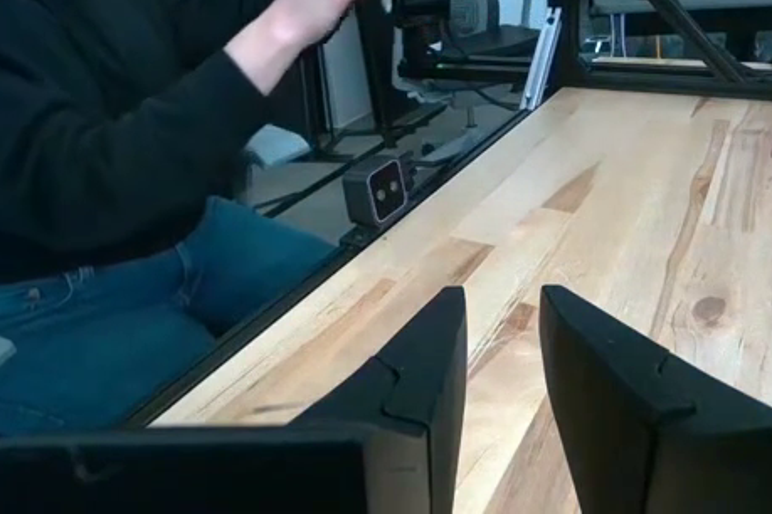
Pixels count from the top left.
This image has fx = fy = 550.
Q1. The black sleeve at x=61, y=175: left or right of the hand?
A1. left

Q2. How far does the TCP still need to travel forward to reach the level of the black sleeve at x=61, y=175 in cm? Round it.
A2. 30

